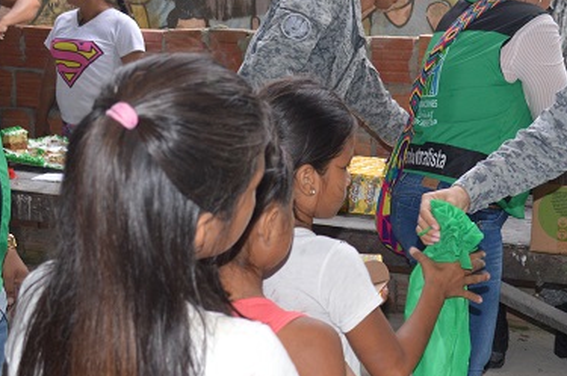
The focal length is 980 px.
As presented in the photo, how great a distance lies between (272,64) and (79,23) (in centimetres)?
275

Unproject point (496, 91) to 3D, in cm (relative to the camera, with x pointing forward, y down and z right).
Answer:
(312, -31, 69)

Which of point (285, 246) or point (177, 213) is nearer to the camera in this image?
point (177, 213)

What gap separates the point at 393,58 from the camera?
207 inches

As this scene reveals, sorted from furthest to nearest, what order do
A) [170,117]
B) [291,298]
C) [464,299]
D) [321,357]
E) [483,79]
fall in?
[483,79] > [464,299] > [291,298] > [321,357] > [170,117]

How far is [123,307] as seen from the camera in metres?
1.34

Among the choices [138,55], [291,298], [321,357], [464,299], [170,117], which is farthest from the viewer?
[138,55]

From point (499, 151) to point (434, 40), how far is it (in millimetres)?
770

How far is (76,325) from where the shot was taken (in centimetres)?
137

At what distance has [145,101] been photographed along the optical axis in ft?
4.41

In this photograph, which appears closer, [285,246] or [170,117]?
[170,117]

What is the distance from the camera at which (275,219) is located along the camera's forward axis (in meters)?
1.66

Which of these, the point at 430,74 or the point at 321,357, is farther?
the point at 430,74

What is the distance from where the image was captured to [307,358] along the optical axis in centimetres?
164

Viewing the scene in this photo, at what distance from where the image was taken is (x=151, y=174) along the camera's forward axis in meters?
1.31

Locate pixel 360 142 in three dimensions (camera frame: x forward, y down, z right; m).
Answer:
(5.54, -0.26, 0.44)

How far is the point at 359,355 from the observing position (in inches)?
82.3

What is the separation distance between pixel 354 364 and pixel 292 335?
22.2 inches

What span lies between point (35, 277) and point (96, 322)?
0.84 ft

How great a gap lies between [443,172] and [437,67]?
0.35 meters

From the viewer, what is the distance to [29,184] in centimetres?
498

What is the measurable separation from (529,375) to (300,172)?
3.15 meters

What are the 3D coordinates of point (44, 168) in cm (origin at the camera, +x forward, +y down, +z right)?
(541, -10, -127)
